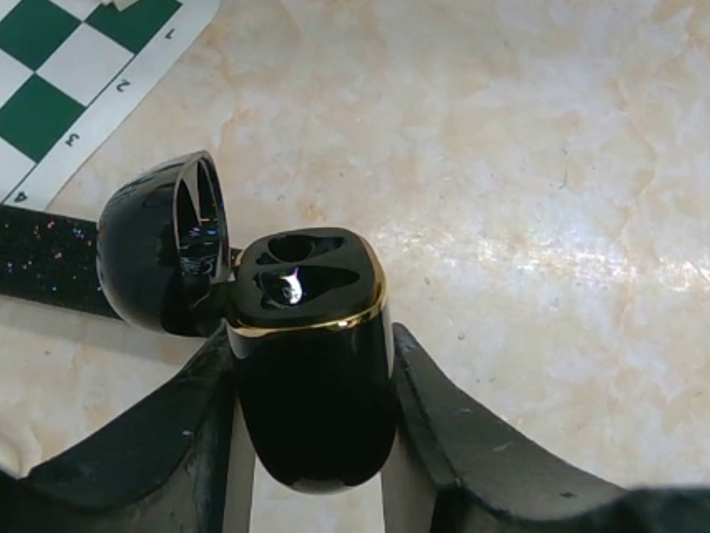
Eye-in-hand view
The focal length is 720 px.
Along the camera's viewing axis, the surface at (x=211, y=110) is 13.8 in out.
The surface at (x=675, y=160) lies at a distance from the glossy black charging case at (x=317, y=399) of about 11.8 in.
Measured from the camera, the glossy black charging case at (x=317, y=399) is 3.8 in away.
The surface at (x=24, y=44) appears at a camera distance of 14.1 in.
The surface at (x=675, y=160) lies at roughly 13.5 in from the camera.
